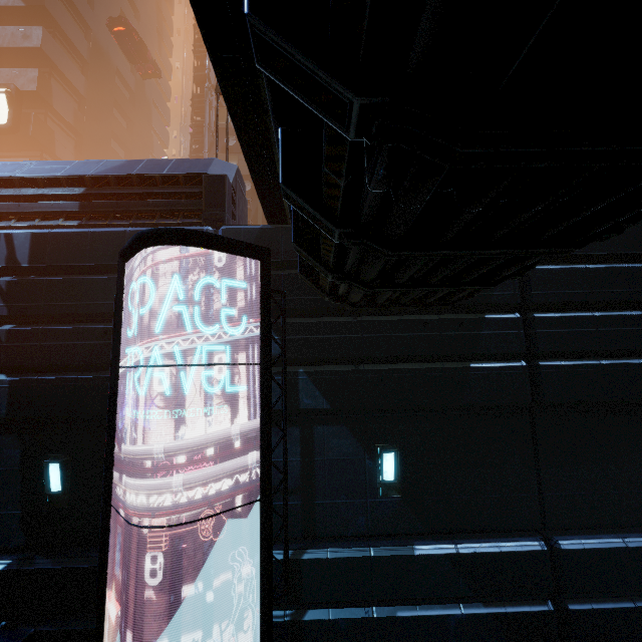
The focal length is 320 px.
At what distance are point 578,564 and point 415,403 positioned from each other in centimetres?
385

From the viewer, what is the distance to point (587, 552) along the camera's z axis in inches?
220

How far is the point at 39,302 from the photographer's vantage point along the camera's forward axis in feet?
19.9

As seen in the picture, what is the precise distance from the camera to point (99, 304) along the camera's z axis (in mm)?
6082

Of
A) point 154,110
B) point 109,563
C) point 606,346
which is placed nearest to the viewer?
point 109,563

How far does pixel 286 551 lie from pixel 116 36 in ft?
109

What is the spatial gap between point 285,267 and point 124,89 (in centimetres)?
3581

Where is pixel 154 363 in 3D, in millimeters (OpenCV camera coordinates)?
(-3091, 794, 5977)

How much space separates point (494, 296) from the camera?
6.20m

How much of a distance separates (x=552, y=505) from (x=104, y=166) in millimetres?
11610

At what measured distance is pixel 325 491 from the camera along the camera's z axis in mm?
5883

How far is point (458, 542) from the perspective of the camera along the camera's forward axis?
18.8ft

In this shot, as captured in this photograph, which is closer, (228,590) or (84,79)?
(228,590)

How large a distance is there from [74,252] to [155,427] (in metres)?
3.74

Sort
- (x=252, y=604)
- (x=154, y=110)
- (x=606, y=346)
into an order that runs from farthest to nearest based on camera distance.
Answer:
(x=154, y=110) > (x=606, y=346) > (x=252, y=604)

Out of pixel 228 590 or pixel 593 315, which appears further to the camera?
pixel 593 315

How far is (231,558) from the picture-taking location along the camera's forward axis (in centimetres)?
554

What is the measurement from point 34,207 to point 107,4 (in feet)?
109

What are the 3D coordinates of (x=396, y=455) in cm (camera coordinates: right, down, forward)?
(138, 246, 586)

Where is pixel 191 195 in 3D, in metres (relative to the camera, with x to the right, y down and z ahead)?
(-2.91, -2.82, 7.18)

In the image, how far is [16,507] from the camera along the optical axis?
5777mm

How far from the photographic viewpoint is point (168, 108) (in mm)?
37562

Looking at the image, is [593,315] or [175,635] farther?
[593,315]
